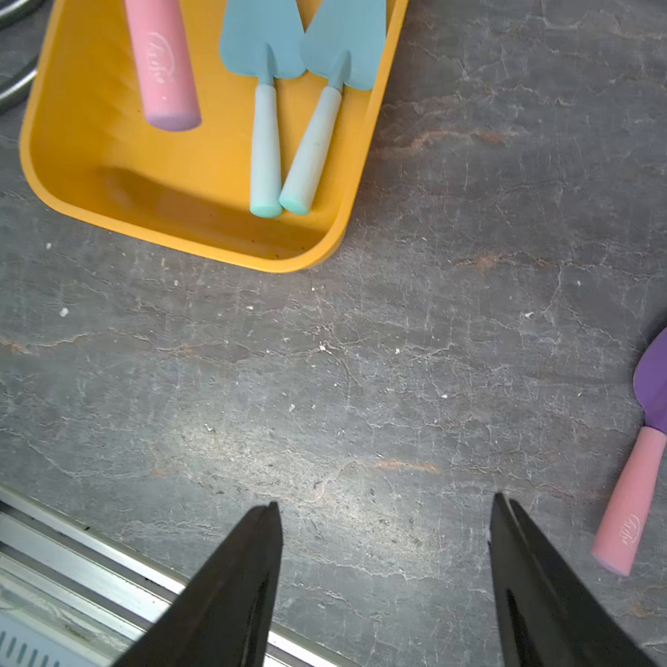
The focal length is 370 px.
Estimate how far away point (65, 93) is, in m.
0.286
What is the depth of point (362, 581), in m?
0.312
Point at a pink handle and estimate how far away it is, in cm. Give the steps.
Location: (617, 538)
Endpoints: (608, 569), (651, 427)
Size in pixels = √((651 − 608)² + (569 − 427)²) = 148 px
Actual size ≈ 10.4 cm
Distance = focal length × actual size ÷ size in pixels = 370 × 10.4 ÷ 148 = 26.0 cm
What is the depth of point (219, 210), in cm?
33.1
